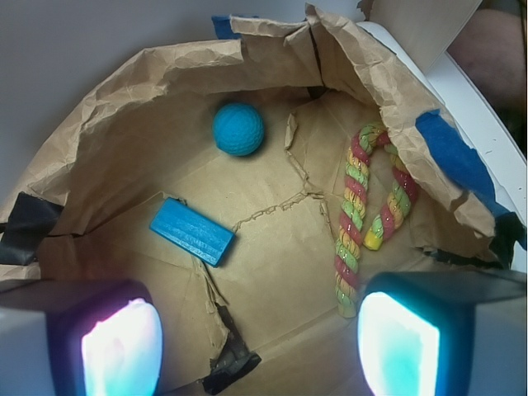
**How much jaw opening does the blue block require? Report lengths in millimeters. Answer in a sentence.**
The width across the blue block works out to 30 mm.

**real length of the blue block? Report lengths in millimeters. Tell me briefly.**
Physically, the blue block is about 63 mm in length.

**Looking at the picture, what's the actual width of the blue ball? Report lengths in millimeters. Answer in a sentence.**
The physical width of the blue ball comes out to 41 mm.

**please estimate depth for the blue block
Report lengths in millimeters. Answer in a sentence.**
The camera's distance to the blue block comes out to 211 mm.

